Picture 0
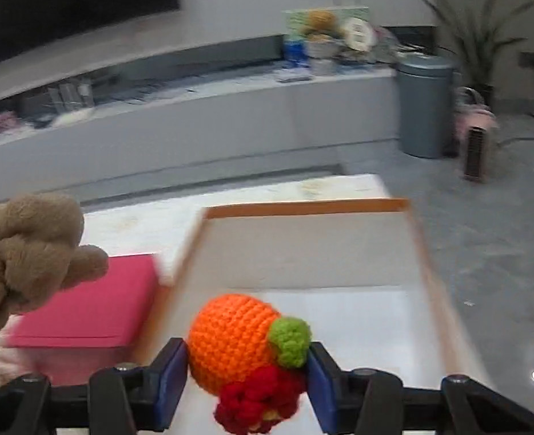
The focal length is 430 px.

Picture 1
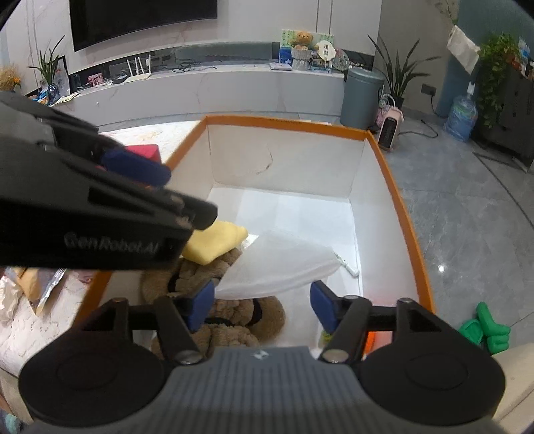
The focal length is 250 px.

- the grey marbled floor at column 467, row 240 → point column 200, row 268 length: 114 cm
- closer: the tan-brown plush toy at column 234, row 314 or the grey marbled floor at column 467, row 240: the tan-brown plush toy
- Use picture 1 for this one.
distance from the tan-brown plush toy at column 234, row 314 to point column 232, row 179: 20 cm
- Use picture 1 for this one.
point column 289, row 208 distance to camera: 33 cm
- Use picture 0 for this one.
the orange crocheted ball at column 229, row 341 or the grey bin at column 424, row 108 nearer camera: the orange crocheted ball
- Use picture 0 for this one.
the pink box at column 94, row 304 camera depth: 32 cm
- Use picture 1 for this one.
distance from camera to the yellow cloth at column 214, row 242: 20 cm
